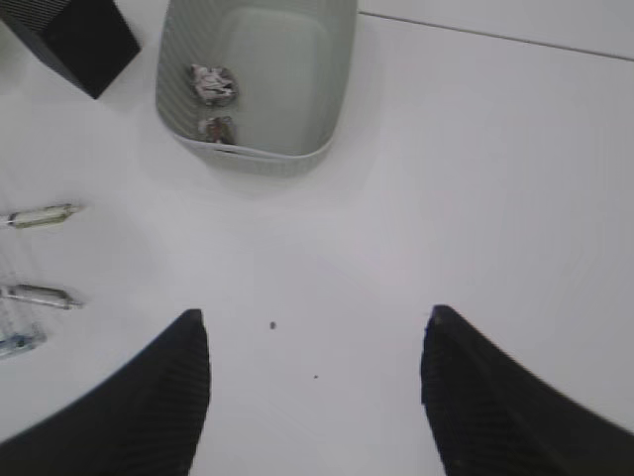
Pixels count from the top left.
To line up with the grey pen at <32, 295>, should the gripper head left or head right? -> Left.
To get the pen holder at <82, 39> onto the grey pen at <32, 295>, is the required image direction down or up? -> Down.
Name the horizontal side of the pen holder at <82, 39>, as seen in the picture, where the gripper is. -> Right.
